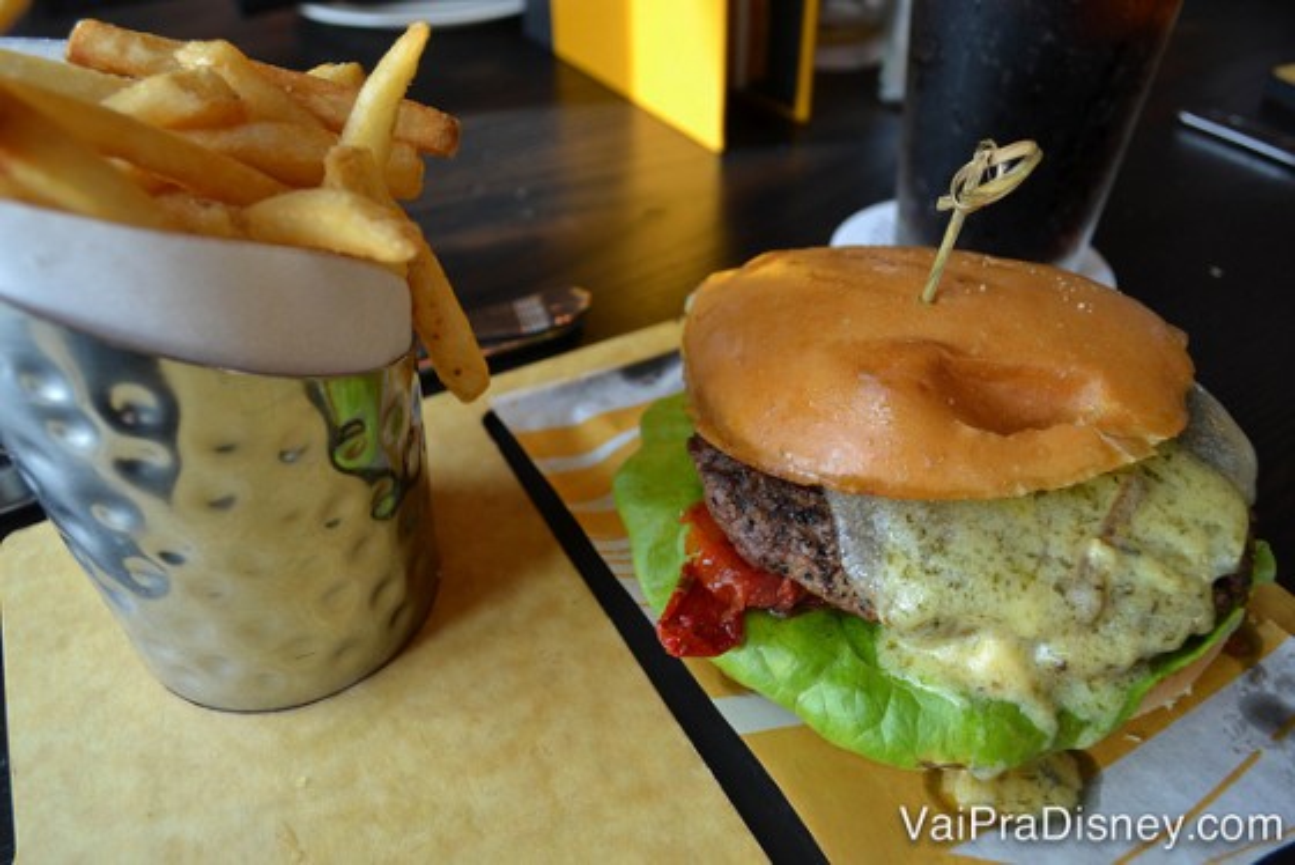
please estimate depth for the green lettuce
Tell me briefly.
Roughly 33.4 cm.

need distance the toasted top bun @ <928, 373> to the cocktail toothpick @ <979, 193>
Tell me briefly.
Estimated: 4.0 cm.

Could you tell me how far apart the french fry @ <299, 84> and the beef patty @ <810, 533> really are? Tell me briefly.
Somewhere around 14.2 cm.

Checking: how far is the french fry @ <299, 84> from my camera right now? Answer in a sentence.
The french fry @ <299, 84> sits about 29.8 cm away.

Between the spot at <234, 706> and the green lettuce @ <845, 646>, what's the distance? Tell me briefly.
~13.8 cm

